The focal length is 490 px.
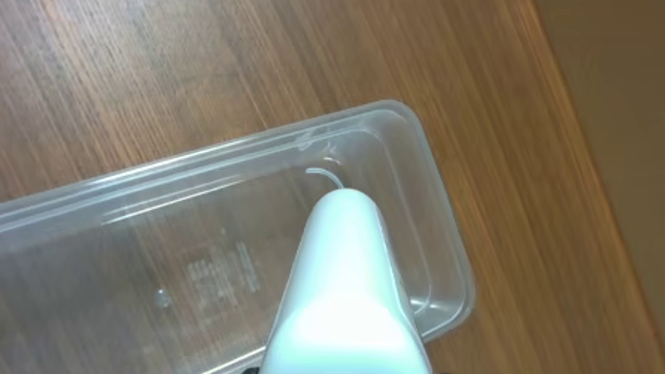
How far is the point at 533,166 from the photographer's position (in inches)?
16.58

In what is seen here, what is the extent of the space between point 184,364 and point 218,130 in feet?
0.511

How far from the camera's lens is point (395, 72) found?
1.274ft

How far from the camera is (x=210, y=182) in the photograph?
1.085 feet

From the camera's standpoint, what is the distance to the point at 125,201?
0.312 meters

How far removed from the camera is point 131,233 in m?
0.310

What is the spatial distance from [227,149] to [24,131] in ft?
0.388

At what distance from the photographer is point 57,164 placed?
30.3 centimetres

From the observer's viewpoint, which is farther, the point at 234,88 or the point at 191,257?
the point at 234,88

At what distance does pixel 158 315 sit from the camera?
30.8 cm

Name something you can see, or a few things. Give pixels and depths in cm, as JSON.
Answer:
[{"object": "bottle", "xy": [342, 325], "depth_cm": 7.4}, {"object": "container", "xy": [127, 286], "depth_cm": 30.5}]

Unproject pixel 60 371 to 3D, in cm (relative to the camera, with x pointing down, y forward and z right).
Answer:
(11.0, 28.7, -16.1)

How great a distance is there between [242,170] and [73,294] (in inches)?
5.05

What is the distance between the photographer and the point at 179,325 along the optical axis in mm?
311

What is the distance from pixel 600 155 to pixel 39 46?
1.457 ft

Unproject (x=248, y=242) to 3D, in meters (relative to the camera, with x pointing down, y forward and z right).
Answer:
(0.038, 0.332, -0.057)

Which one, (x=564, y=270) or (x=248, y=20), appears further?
(x=564, y=270)

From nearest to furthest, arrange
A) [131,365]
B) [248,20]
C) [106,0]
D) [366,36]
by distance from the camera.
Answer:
1. [131,365]
2. [106,0]
3. [248,20]
4. [366,36]
